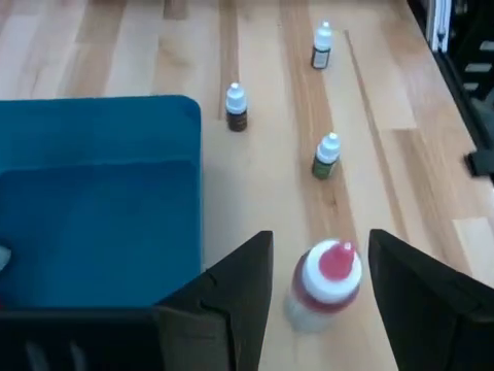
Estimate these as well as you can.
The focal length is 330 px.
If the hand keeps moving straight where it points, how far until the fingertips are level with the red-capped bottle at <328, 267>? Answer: roughly 3.4 centimetres
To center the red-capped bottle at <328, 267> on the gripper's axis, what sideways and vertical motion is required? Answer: right: 0.6 centimetres, then down: 3.0 centimetres
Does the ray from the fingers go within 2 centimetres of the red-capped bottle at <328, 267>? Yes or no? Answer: no
